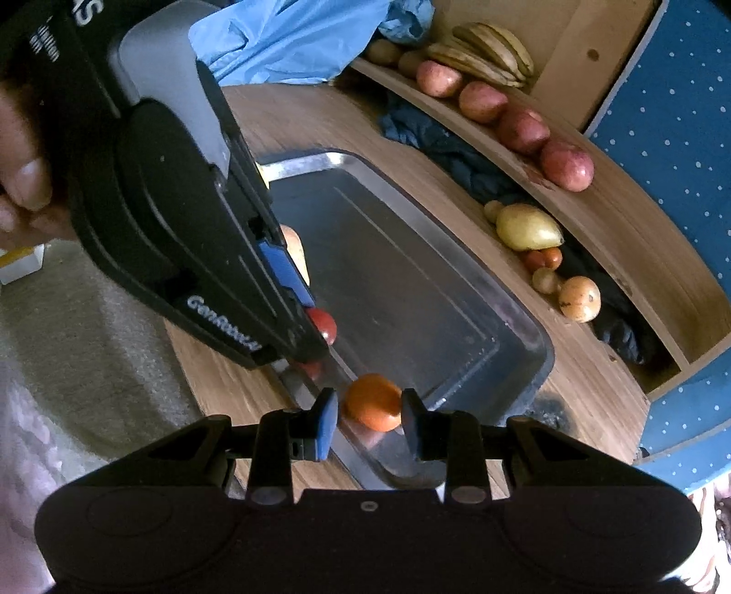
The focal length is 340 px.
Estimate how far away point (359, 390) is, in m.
0.170
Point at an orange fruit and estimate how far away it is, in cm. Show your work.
Location: (374, 402)
Edge pixels: (363, 426), (387, 379)
Size in pixels = sqrt((387 - 363)^2 + (426 - 379)^2) = 53 px
True size ≈ 2.7 cm
Distance from the camera = focal length * true size / size in pixels = 340 * 2.7 / 53 = 17.3 cm
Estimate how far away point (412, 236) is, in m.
0.299
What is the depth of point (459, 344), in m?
0.243
